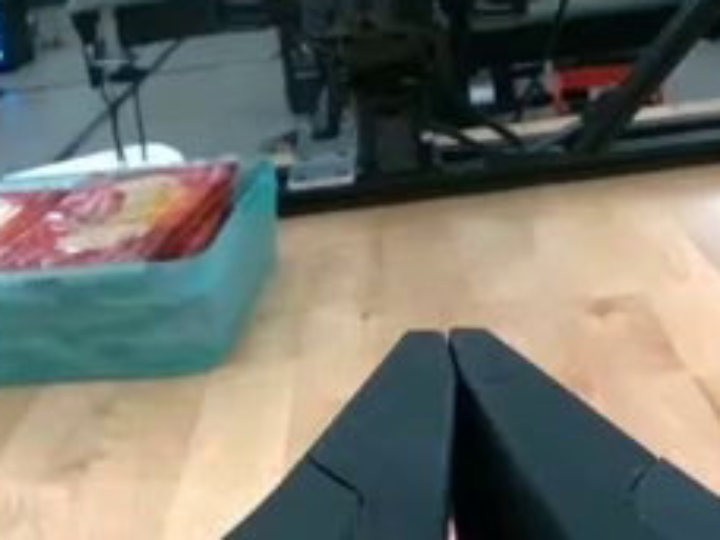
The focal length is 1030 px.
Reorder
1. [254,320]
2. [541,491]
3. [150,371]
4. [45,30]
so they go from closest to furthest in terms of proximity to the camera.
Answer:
1. [541,491]
2. [150,371]
3. [254,320]
4. [45,30]

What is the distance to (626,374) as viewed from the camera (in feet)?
1.60

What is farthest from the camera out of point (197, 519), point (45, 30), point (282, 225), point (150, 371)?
point (45, 30)

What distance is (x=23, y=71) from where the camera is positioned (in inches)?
214.42

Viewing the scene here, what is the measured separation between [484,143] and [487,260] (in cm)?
15.0

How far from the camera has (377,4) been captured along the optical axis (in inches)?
21.49

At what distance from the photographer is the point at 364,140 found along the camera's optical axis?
76.8 cm

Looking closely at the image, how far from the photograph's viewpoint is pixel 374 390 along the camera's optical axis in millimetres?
89

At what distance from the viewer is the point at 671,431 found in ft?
1.43

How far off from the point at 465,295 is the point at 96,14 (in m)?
0.71

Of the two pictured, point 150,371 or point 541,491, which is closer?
point 541,491

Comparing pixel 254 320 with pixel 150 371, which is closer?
pixel 150 371

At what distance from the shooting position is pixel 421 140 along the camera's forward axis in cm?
75.9

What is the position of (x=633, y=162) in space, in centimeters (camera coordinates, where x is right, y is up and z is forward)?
(19.9, 7.9, 74.3)

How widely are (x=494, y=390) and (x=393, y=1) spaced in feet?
1.56

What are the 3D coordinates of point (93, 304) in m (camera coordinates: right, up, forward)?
(-0.138, -0.017, 0.532)

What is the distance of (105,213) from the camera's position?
1.974 feet

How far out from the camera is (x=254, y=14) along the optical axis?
0.60 meters

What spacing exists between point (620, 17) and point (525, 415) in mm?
1038

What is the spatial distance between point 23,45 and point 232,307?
5.17 m

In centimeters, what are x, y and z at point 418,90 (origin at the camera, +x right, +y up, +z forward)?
(4.3, 13.2, 74.5)

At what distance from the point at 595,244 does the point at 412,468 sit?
0.58 meters

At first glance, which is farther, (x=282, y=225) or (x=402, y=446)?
(x=282, y=225)
